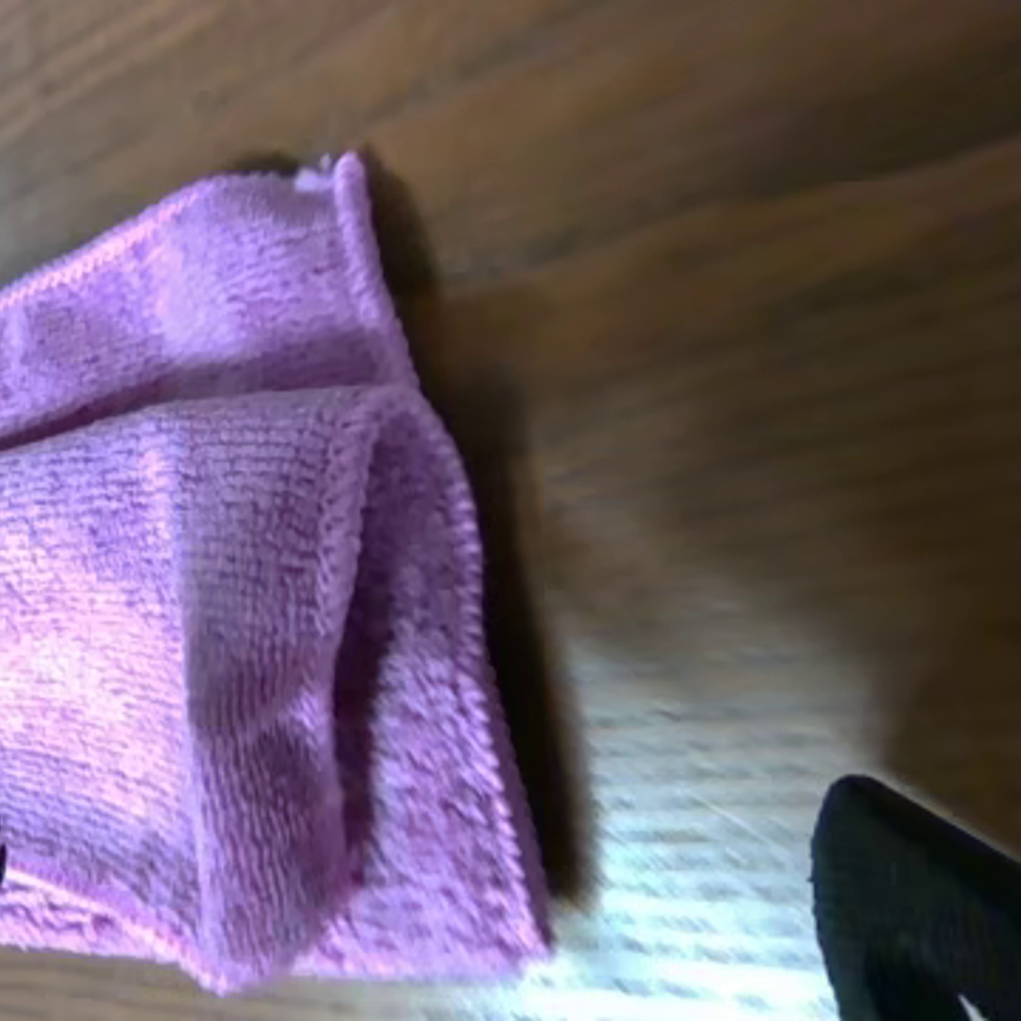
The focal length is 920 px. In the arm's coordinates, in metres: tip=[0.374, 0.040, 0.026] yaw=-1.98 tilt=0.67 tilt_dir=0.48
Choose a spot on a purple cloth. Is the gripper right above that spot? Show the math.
Purple cloth: at (77, 557)
Going straight down, the gripper lands at: (514, 771)
Gap right in the image ≈ -0.064 m
Gap up in the image ≈ 0.026 m
Image right, in the arm's axes = (cos(yaw), sin(yaw)) = (cos(-1.98), sin(-1.98)) = (-0.398, -0.917)
Image up, in the arm's axes = (-sin(yaw), cos(yaw)) = (0.917, -0.398)
Move = gap right × image right + gap up × image up = -0.064 × (-0.398, -0.917) + 0.026 × (0.917, -0.398) = (0.049, 0.048) m
New position = tip + move = (0.374, 0.040) + (0.049, 0.048) = (0.423, 0.088) m
Length of the move = √(0.049² + 0.048²) = 0.069 m
Lined up (within 0.02 m)? 0.069 ≥ 0.02, so no
